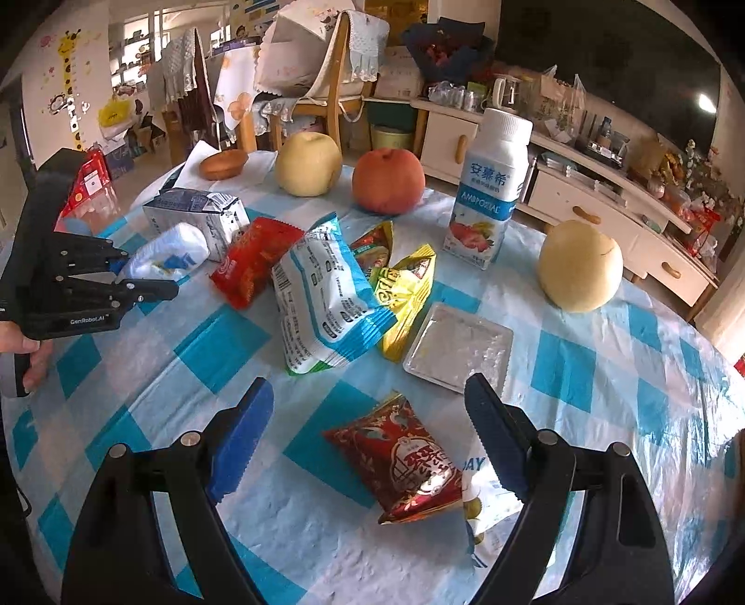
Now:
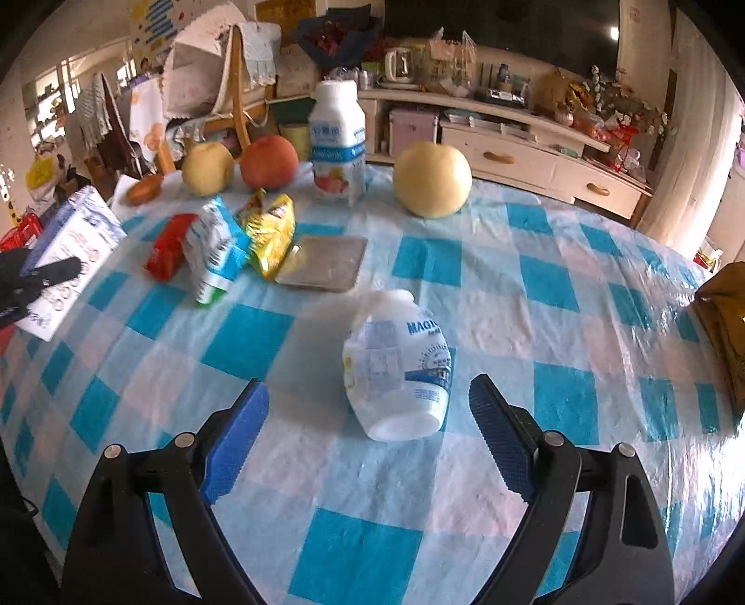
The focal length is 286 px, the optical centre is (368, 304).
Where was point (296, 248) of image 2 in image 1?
[428, 320]
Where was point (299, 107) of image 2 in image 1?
[395, 112]
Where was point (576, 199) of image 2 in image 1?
[648, 275]
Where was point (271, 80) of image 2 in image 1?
[372, 77]
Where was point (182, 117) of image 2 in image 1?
[272, 93]
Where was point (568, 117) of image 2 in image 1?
[660, 189]
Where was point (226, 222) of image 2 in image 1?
[347, 265]
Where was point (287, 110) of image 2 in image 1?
[382, 112]
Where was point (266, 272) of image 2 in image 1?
[387, 346]
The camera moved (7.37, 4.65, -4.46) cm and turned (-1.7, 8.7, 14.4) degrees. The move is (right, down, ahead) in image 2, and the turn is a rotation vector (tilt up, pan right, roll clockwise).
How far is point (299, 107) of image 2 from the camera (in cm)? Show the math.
Same point in image 1: (395, 112)
Lens distortion: too large to triangulate
Estimated depth: about 121.0 cm
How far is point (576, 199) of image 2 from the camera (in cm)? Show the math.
Same point in image 1: (648, 275)
Lens distortion: too large to triangulate
Estimated depth: about 107.6 cm
